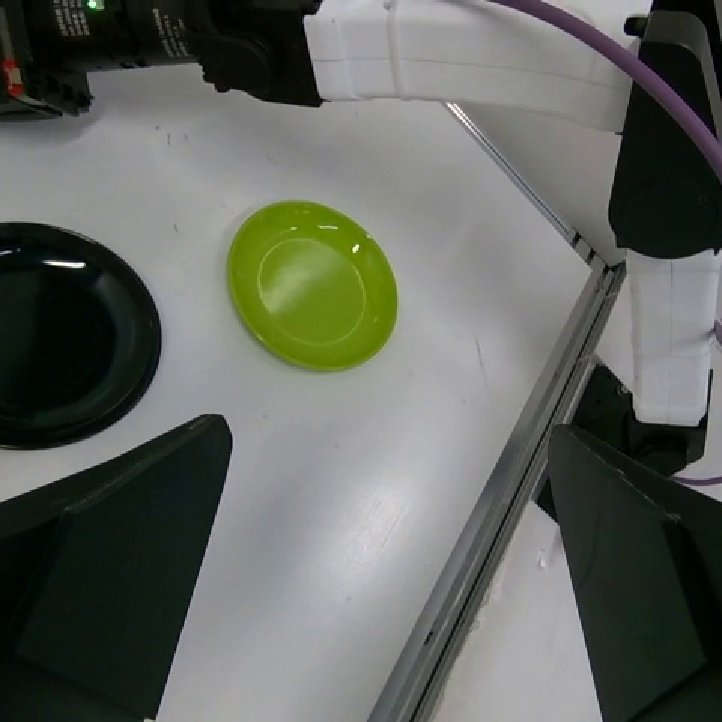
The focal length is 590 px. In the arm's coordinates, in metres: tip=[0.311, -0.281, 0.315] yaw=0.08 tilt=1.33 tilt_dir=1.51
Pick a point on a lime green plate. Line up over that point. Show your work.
Lime green plate: at (310, 277)
Spot straight below the gripper: (163, 544)
Error right in the picture: about 0.079 m
Error up in the picture: about 0.222 m
Picture right, in the arm's axes = (cos(yaw), sin(yaw)) = (cos(0.08), sin(0.08)) = (0.997, 0.080)
Picture up, in the arm's axes = (-sin(yaw), cos(yaw)) = (-0.080, 0.997)
Move = error right * picture right + error up * picture up = 0.079 * (0.997, 0.080) + 0.222 * (-0.080, 0.997) = (0.061, 0.228) m
Target = tip + move = (0.311, -0.281) + (0.061, 0.228) = (0.372, -0.053) m
Distance to move = sqrt(0.061^2 + 0.228^2) = 0.236 m
Lined up already (within 0.02 m)? 0.236 >= 0.02, so no
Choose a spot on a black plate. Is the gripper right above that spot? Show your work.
Black plate: at (45, 330)
Spot straight below the gripper: (163, 544)
Error right in the picture: about -0.096 m
Error up in the picture: about 0.125 m
Picture right, in the arm's axes = (cos(yaw), sin(yaw)) = (cos(0.08), sin(0.08)) = (0.997, 0.080)
Picture up, in the arm's axes = (-sin(yaw), cos(yaw)) = (-0.080, 0.997)
Move = error right * picture right + error up * picture up = -0.096 * (0.997, 0.080) + 0.125 * (-0.080, 0.997) = (-0.106, 0.117) m
Target = tip + move = (0.311, -0.281) + (-0.106, 0.117) = (0.205, -0.164) m
Distance to move = sqrt((-0.106)^2 + 0.117^2) = 0.158 m
Lined up (within 0.02 m)? 0.158 >= 0.02, so no
